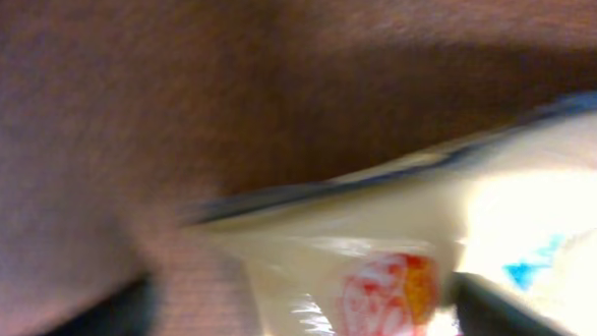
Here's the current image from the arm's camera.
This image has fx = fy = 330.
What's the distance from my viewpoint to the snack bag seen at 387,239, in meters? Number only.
0.095

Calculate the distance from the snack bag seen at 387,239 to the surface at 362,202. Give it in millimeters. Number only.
13

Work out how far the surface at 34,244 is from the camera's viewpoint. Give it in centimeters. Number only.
8.8

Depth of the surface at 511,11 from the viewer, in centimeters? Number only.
9.5

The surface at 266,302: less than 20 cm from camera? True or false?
True.

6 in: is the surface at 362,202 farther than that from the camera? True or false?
False.

